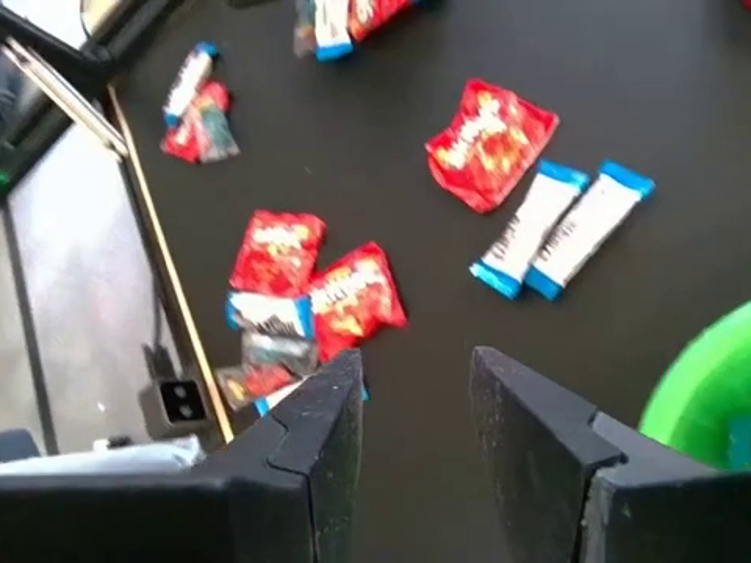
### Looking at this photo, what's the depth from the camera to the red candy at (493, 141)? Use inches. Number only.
14.3

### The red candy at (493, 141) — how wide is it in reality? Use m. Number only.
0.066

